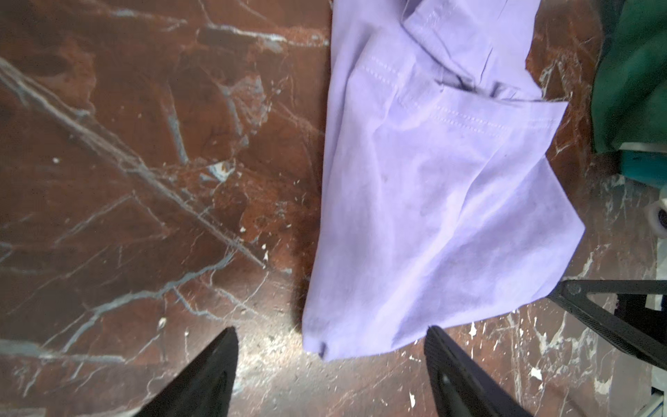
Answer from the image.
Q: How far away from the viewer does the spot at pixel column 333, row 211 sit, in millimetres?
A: 143
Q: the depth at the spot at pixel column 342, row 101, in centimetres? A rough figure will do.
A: 14
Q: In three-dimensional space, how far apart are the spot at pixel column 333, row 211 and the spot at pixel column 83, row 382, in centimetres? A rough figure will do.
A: 14
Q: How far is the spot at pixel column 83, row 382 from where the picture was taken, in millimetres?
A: 109
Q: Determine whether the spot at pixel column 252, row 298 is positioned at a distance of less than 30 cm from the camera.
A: Yes
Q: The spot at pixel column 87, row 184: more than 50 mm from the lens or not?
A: Yes
